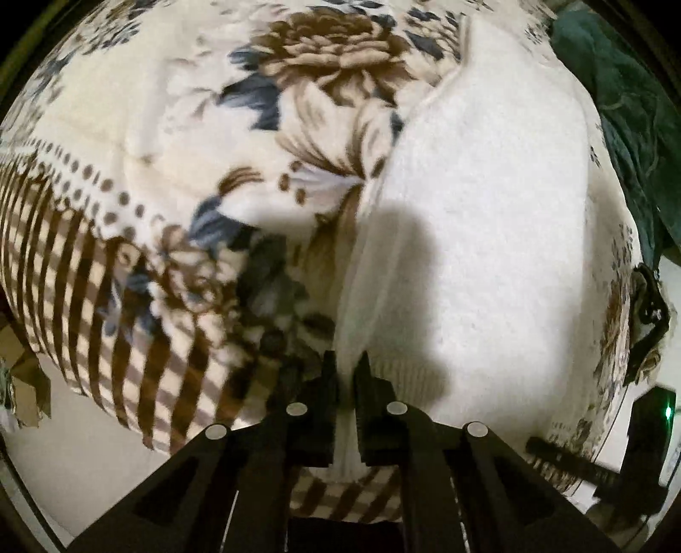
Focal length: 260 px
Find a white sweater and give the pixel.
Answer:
<481, 221>
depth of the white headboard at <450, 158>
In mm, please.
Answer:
not in view
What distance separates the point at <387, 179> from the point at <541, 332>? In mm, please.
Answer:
162 millimeters
